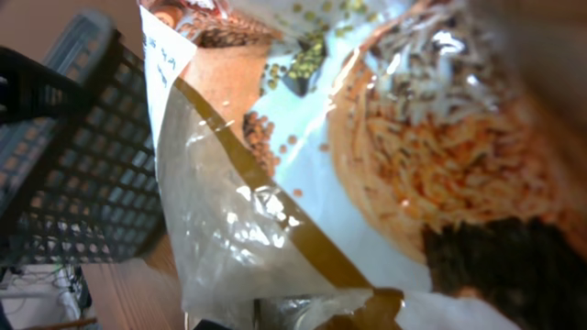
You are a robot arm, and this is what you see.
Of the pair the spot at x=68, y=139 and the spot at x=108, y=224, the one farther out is the spot at x=108, y=224.
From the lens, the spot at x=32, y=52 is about 0.829 metres away.
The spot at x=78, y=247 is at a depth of 0.505 metres.
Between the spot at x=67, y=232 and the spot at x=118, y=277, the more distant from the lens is the spot at x=118, y=277.
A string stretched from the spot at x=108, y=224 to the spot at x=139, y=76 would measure 0.267 metres.
